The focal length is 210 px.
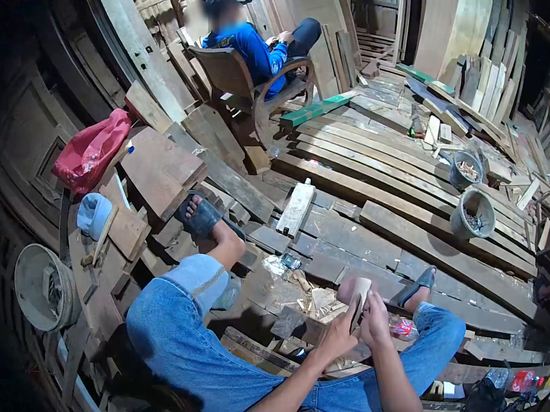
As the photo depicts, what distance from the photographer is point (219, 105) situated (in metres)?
1.371

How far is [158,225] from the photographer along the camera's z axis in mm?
644

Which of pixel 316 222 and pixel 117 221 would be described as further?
pixel 316 222

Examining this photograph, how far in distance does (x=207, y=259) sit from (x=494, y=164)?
206.4 cm

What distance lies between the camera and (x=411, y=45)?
5.093 ft

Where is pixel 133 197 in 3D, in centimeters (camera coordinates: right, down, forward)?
(-60.7, -3.5, 75.1)

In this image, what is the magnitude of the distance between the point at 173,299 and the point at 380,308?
1.414 feet

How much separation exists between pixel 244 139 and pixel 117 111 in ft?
2.954

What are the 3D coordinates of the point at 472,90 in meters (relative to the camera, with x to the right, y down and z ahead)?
(1.922, -1.181, 1.150)

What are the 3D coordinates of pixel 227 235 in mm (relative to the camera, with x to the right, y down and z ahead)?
(-145, 89, 628)

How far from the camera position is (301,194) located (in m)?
1.212

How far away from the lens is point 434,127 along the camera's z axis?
1.291m

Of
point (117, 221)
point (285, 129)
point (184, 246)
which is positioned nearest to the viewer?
point (117, 221)

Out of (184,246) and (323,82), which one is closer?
(184,246)

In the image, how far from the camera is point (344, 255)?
3.488ft

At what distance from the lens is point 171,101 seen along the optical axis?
3.286ft

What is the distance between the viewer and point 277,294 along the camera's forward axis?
40.58 inches

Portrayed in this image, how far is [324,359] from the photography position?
0.362 m

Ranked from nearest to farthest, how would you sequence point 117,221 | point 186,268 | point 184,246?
1. point 186,268
2. point 117,221
3. point 184,246

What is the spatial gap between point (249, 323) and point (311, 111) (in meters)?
1.604

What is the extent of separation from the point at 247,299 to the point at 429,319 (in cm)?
87.2

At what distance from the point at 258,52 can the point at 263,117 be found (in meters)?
0.439

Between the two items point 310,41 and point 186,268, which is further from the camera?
point 310,41
